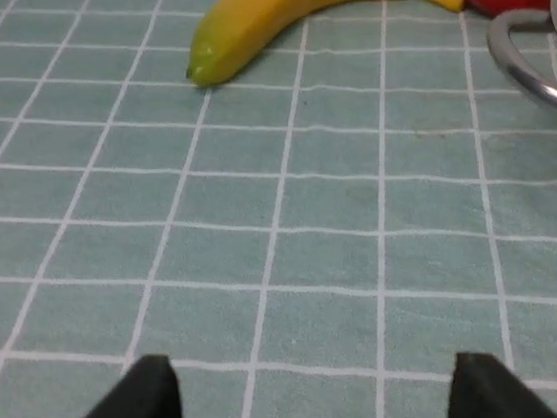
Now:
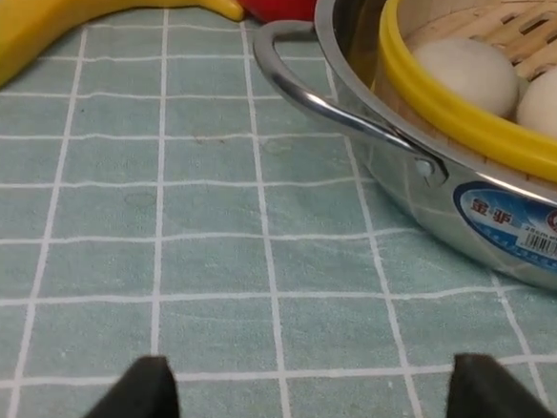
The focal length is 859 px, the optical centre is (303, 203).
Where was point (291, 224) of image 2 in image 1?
[517, 225]
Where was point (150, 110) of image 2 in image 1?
[370, 103]
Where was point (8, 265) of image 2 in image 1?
[240, 251]
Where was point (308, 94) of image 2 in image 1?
[548, 88]
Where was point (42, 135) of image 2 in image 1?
[268, 126]
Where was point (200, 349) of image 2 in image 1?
[426, 349]
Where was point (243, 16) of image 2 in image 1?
[463, 7]
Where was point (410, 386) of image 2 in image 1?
out of view
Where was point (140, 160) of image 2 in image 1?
[361, 153]
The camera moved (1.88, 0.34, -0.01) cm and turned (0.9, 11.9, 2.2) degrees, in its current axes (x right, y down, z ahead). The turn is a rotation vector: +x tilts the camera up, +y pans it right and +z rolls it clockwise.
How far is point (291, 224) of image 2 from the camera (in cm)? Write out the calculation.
Same point in image 1: (517, 225)
Lens distortion: small
With the camera's turn undone = (517, 225) rotated by (-0.9, -11.9, -2.2) degrees = (335, 233)
Parallax in x = 335 - 291 = 44 px
Pixels from centre = 335 - 303 = 32 px
Depth = (focal length * move right - pixels from centre * move ahead) / parallax = (859 * 1.88 - 32 * (-0.01)) / 44 = (1614.92 - (-0.32)) / 44 = 1615.24 / 44 = 36.7 cm
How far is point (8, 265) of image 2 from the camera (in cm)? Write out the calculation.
Same point in image 1: (240, 251)
Lens distortion: small
With the camera's turn undone = (240, 251) rotated by (-0.9, -11.9, -2.2) degrees = (57, 273)
Parallax in x = 57 - 8 = 49 px
Pixels from centre = 57 - 303 = -246 px
Depth = (focal length * move right - pixels from centre * move ahead) / parallax = (859 * 1.88 - (-246) * (-0.01)) / 49 = (1614.92 - 2.46) / 49 = 1612.46 / 49 = 32.9 cm
